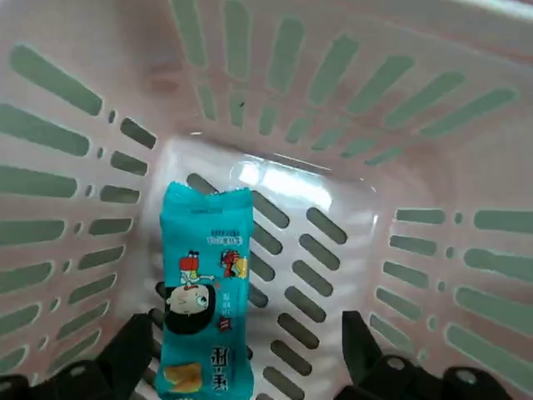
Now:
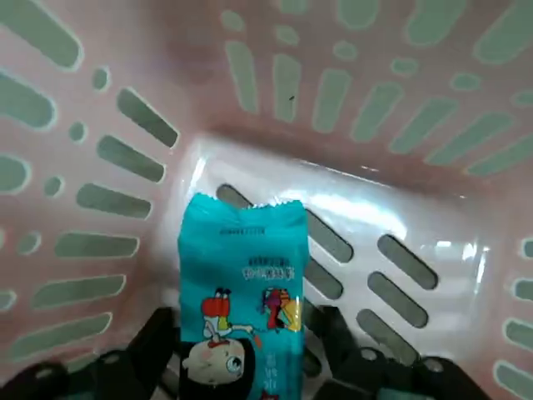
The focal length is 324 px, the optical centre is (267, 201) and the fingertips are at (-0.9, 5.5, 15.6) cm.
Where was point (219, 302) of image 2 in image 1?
[191, 260]
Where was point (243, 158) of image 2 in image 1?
[207, 153]
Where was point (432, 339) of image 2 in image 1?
[342, 277]
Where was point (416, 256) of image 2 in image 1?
[333, 222]
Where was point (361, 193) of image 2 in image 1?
[295, 179]
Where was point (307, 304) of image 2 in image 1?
[256, 258]
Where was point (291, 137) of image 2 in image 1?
[243, 138]
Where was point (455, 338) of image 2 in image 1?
[355, 275]
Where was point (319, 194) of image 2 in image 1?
[264, 180]
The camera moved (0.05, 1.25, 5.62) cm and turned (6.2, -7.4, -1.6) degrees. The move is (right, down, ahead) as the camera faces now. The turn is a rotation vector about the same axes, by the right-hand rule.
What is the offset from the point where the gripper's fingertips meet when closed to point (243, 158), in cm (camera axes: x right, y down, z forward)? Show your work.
Same point in image 1: (207, 153)
Lens distortion: small
Without the rotation = (207, 153) rotated by (-6.2, 7.4, 1.6) degrees = (251, 188)
Shift in y = 188 - 158 = 30 px
Pixels from centre = 188 - 201 = -13 px
Depth = (focal length * move down - pixels from centre * move ahead) / shift = (324 * 1.25 - (-13) * 5.62) / 30 = (405 - (-73.06)) / 30 = 478.06 / 30 = 15.9 cm
Right of the camera = (x - centre x) * depth / focal length = (243 - 267) * 15.9 / 324 = -1.2 cm
Down from the camera = (y - centre y) * depth / focal length = (158 - 201) * 15.9 / 324 = -2.1 cm
From the fingertips = (right, down, depth) - fingertips = (-1.2, -2.1, 15.9) - (-0.9, 5.5, 15.6) = (-0.3, -7.6, 0.3) cm
Between the fingers? no
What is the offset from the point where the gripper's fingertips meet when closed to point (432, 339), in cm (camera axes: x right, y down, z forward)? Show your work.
Same point in image 1: (342, 277)
Lens distortion: small
Without the rotation = (342, 277) rotated by (-6.2, 7.4, 1.6) degrees = (388, 322)
Shift in x = 388 - 432 = -44 px
Pixels from centre = 388 - 267 = 121 px
Depth = (focal length * move right - pixels from centre * move ahead) / shift = (324 * 0.05 - 121 * 5.62) / (-44) = (16.2 - 680.02) / (-44) = -663.82 / (-44) = 15.1 cm
Right of the camera = (x - centre x) * depth / focal length = (432 - 267) * 15.1 / 324 = 7.7 cm
Down from the camera = (y - centre y) * depth / focal length = (339 - 201) * 15.1 / 324 = 6.4 cm
From the fingertips = (right, down, depth) - fingertips = (7.7, 6.4, 15.1) - (-0.9, 5.5, 15.6) = (8.6, 0.9, -0.5) cm
Between the fingers? no
